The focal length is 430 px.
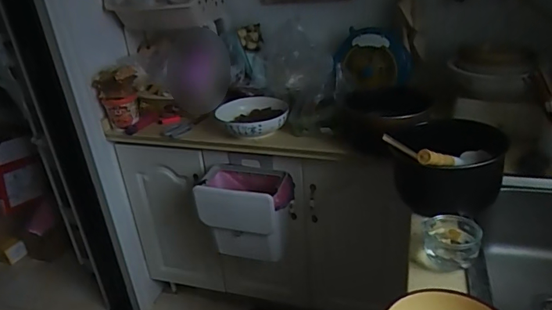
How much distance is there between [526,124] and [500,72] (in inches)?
5.67

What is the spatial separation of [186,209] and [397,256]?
0.735 m

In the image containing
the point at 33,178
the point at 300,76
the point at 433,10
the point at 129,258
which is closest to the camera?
the point at 433,10

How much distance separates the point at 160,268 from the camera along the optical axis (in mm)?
1693

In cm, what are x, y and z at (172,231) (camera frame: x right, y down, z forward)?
(-38.7, 28.7, 160.1)

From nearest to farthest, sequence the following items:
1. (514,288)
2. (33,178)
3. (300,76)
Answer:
(514,288) → (300,76) → (33,178)

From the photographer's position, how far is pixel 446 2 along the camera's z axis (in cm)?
127.9

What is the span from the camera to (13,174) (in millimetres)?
1873

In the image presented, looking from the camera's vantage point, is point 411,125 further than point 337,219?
No

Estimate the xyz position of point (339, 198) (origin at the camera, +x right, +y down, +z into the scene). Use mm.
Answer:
(192, 131, 1297)

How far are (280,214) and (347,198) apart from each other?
20.8 centimetres

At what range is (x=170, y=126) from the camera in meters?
1.449

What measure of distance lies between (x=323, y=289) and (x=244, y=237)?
37.5 cm

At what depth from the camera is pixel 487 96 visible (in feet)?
3.668

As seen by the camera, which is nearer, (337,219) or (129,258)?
(337,219)

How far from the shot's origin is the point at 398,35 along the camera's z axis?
52.38 inches

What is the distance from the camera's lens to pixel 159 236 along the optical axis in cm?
162.8

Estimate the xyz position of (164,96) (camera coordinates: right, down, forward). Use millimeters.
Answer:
(-381, -200, 1471)

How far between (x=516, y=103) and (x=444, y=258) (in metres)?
0.552

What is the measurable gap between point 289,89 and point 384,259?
626 millimetres

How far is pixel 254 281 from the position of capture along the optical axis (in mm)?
1565

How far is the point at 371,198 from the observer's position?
121.3 centimetres

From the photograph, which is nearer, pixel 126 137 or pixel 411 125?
pixel 411 125
